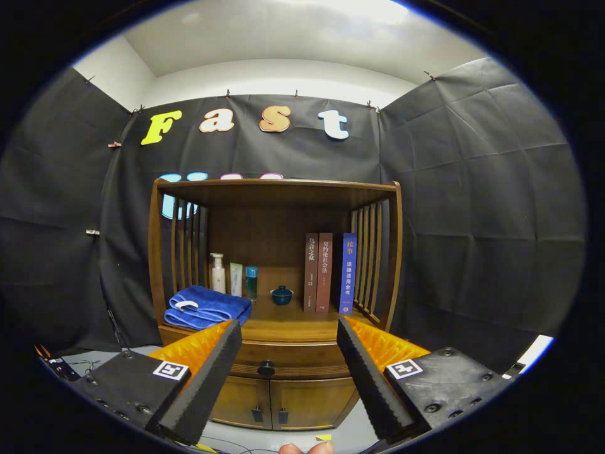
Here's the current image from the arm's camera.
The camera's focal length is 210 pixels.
Q: is the spot at pixel column 319, row 248 behind the spot at pixel column 172, row 158 depth-wise
Write 1 for yes and 0 for no.
A: 0
Q: Need to know if the spot at pixel column 302, row 118 is further from the camera than the spot at pixel column 419, row 210. Write 1 for yes and 0 for no.
A: 1
Q: Please compute the straight-line distance between the spot at pixel column 172, row 158 and the spot at pixel column 302, row 118. Roughly is fine. Spell it out.
A: thirty-four inches
Q: Estimate depth: the spot at pixel column 353, row 271. Roughly is fine. Spell it out.
A: twenty-two inches
